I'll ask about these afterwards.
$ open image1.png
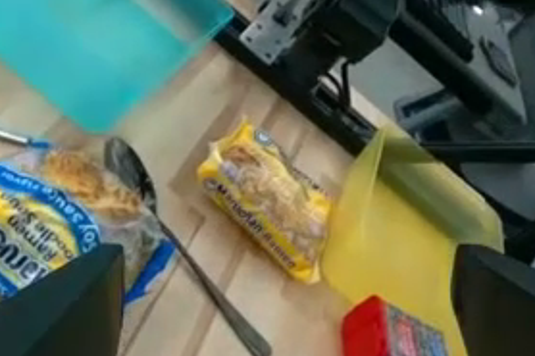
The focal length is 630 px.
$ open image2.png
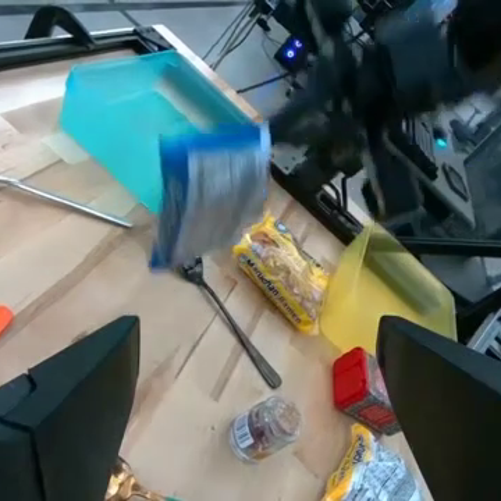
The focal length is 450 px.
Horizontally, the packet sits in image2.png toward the right.
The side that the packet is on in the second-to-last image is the left.
